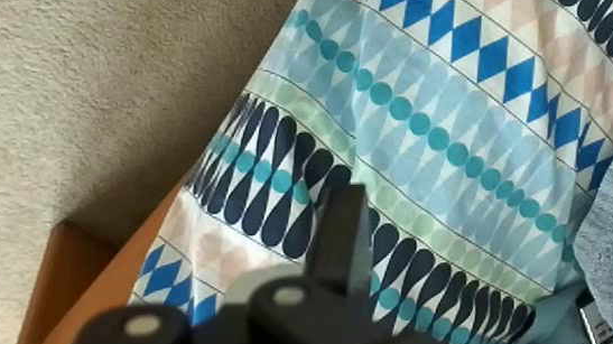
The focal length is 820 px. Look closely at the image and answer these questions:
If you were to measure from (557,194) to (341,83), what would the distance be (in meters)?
0.198

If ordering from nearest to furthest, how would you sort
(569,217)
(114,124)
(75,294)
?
(569,217), (75,294), (114,124)

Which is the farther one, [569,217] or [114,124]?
[114,124]

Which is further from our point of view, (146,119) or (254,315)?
(146,119)

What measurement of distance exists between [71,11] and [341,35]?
2.060 feet

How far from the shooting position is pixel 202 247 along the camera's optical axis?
25.03 inches

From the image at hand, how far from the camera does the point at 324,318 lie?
115 millimetres

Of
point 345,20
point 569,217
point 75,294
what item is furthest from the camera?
point 75,294

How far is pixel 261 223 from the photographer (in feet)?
2.044

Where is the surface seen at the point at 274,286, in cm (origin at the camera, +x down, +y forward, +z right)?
(1.6, 12.0, -0.4)

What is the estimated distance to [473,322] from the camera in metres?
0.660

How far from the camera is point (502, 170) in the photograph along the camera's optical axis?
1.997 ft

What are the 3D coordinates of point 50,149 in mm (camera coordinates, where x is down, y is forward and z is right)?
(-33, 1187, -341)

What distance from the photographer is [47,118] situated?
117.0 centimetres

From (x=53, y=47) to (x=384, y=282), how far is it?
0.692 m

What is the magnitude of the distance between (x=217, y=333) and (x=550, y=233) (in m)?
0.577

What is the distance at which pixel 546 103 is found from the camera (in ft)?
1.972

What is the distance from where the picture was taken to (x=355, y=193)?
153 mm

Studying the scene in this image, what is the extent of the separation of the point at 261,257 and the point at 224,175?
0.067 m

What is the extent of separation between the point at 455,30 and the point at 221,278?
0.829 feet

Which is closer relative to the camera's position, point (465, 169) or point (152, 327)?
point (152, 327)

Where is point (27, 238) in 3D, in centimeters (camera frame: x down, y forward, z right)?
(8.9, 123.2, -38.1)

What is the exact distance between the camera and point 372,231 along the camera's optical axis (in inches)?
23.84
